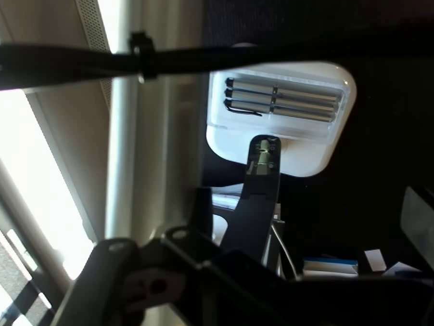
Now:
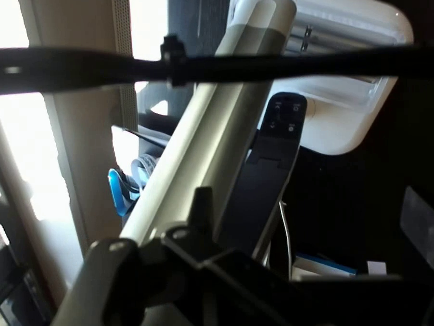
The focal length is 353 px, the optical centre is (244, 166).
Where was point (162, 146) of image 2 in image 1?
hidden
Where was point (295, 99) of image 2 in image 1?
[270, 139]
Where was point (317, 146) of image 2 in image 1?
[294, 171]
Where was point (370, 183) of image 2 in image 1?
[348, 189]
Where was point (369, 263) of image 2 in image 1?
[367, 252]
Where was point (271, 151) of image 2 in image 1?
[260, 189]
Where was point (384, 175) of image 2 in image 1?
[357, 180]
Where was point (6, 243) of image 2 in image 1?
[49, 307]
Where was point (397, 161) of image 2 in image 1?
[365, 167]
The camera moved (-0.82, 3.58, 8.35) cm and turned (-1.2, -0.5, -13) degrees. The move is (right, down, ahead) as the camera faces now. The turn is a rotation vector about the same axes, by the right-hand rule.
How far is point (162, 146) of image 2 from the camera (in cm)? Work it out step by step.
In image 1: hidden, so can't triangulate
Depth by eye ≈ 47.6 cm
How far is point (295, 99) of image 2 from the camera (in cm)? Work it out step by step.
In image 1: (270, 139)
Lens distortion: small
Corrected for the turn = (270, 139) rotated by (1.2, 0.5, 13) degrees = (279, 139)
Parallax in y = 139 - 99 = 40 px
Pixels from centre = 139 - 166 = -27 px
Depth = (focal length * move down - pixels from centre * move ahead) / parallax = (353 * 3.58 - (-27) * 8.35) / 40 = (1263.74 - (-225.45)) / 40 = 1489.19 / 40 = 37.2 cm
